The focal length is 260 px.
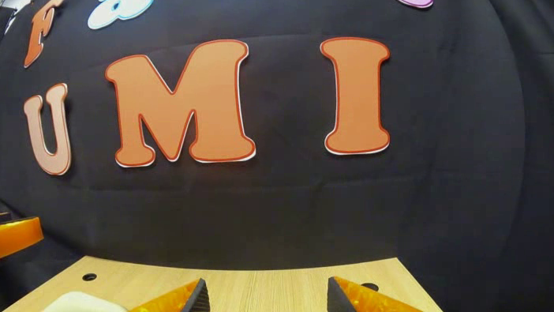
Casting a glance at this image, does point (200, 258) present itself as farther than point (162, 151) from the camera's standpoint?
Yes

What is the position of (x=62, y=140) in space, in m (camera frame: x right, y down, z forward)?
(-0.613, -0.065, 0.534)

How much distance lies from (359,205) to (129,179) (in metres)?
0.597

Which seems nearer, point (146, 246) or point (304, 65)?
point (304, 65)

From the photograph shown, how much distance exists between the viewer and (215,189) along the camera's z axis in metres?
0.582

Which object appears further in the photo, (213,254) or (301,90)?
(213,254)

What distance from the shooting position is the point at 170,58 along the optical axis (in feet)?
1.649

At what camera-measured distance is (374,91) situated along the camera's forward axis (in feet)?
1.748

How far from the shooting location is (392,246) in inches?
25.01

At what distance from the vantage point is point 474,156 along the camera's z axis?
0.551 m

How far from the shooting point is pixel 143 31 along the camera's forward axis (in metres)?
0.486

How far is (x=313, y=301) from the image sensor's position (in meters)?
0.500

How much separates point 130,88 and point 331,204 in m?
0.583

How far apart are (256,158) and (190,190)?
187mm

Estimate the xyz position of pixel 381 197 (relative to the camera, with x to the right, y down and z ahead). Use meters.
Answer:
(0.268, 0.116, 0.596)

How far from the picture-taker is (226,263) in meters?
0.641

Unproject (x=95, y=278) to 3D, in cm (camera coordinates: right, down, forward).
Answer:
(-57.5, 43.2, 55.5)

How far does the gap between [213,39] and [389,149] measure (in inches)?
19.61

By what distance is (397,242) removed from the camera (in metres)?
0.631

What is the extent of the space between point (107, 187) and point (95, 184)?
0.048 meters

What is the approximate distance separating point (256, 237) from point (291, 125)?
13.06 inches
